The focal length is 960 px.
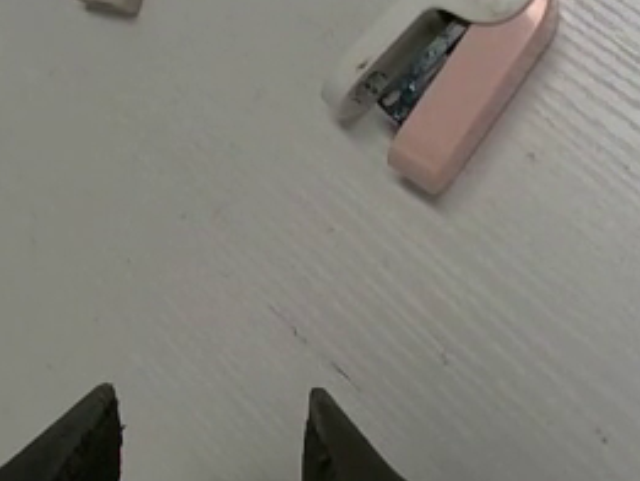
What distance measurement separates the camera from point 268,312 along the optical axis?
290mm

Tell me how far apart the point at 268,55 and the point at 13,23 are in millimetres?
94

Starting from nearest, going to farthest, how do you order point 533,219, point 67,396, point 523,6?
point 523,6 → point 533,219 → point 67,396

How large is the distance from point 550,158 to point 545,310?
4.1 cm

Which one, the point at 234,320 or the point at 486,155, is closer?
the point at 486,155

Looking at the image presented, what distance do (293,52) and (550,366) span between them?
11.8cm

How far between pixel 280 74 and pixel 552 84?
0.079 meters

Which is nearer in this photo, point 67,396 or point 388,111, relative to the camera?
point 388,111

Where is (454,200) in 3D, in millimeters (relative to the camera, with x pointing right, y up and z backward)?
(38, 11, -275)

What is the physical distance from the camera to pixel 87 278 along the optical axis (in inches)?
12.19

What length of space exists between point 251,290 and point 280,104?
0.186ft

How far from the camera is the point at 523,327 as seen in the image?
0.877 feet

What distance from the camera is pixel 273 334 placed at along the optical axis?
0.289 metres

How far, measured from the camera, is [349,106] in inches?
10.57

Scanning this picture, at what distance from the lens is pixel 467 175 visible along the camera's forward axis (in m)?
0.274

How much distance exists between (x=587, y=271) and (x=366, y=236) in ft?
0.203

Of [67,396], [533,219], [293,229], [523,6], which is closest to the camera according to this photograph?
[523,6]

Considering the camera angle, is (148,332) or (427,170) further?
(148,332)

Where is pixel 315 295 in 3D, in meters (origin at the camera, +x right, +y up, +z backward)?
(-0.002, -0.017, -0.286)

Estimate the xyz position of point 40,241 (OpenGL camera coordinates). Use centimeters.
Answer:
(-9.3, 0.0, -31.6)

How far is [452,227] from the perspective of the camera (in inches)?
10.83

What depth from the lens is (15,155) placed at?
0.320 meters

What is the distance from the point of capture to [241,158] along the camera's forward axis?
0.295m
